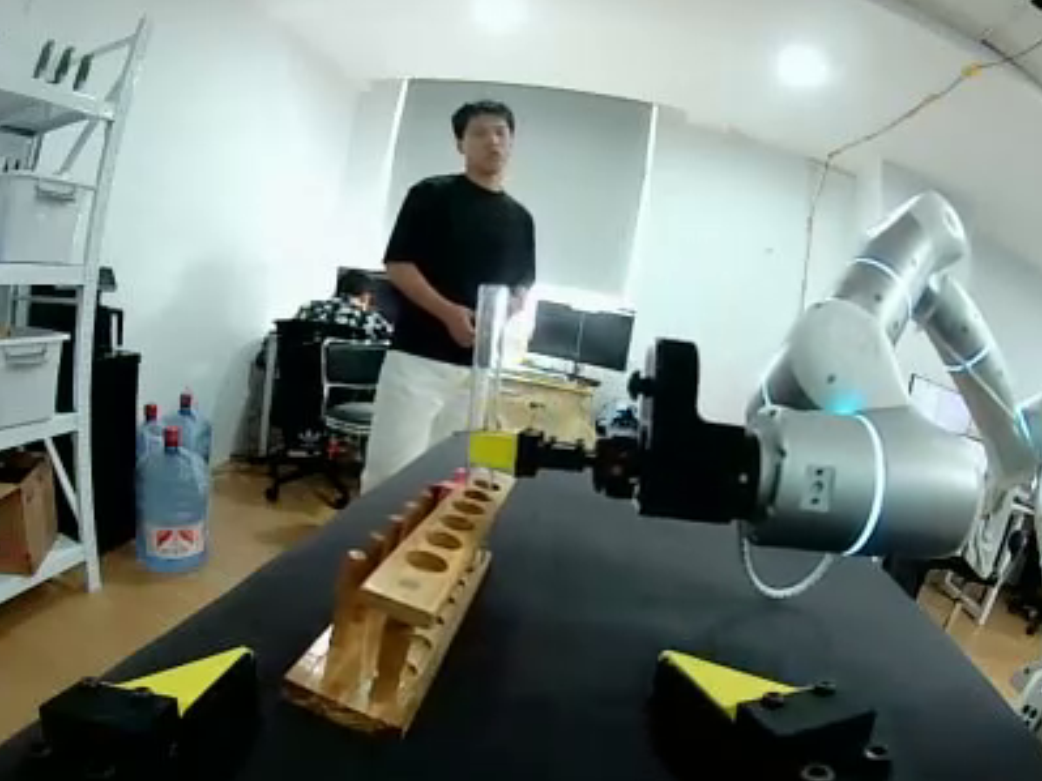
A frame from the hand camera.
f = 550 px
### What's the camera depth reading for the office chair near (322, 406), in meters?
Roughly 2.141m from the viewpoint.

